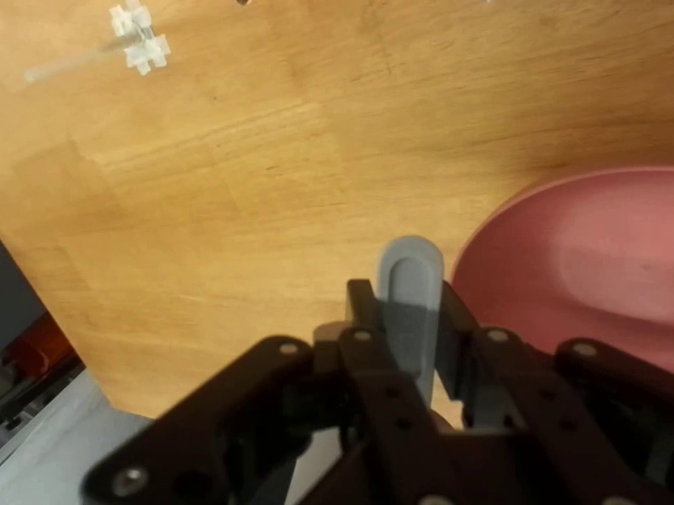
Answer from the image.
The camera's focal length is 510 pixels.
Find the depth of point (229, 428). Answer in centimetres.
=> 9.4 cm
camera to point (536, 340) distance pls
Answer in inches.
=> 12.2 in
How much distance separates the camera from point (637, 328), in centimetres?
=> 28.7 cm
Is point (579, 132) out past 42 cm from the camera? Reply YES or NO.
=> NO
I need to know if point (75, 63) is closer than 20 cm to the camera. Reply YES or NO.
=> NO
